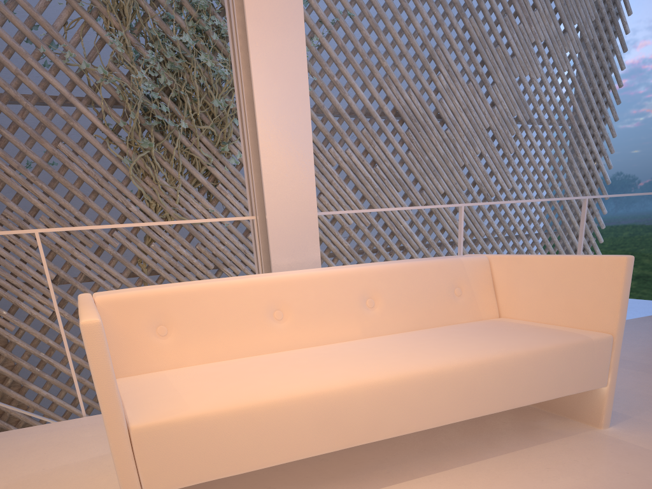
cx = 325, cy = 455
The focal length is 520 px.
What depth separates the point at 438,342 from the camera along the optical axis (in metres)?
1.03

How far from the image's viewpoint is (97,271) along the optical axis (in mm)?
2629

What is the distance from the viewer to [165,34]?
248 centimetres

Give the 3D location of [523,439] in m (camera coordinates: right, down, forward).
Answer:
(0.41, -0.03, 1.10)

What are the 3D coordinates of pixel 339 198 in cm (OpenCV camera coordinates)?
(8, -155, 316)

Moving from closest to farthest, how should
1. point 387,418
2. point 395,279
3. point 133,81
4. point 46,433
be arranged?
1. point 387,418
2. point 395,279
3. point 46,433
4. point 133,81

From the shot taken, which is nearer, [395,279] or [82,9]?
[395,279]

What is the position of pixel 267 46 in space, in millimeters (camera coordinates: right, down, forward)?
(-144, -998, 1278)

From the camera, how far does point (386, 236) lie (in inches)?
134

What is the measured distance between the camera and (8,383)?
2.63 m

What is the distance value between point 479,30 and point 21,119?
9.10ft

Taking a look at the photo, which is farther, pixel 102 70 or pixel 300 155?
pixel 102 70

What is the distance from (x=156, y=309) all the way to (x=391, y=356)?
0.47 meters

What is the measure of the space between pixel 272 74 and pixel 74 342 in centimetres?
183

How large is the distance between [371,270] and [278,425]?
22.1 inches

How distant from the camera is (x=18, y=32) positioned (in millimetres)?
2255

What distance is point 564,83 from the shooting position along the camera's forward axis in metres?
3.77

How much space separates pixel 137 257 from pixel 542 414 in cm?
233

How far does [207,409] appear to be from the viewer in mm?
763

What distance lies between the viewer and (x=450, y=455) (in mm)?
1051

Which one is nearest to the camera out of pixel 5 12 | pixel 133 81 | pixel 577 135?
pixel 5 12

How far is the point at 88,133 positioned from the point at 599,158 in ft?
12.5

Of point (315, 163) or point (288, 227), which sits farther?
point (315, 163)
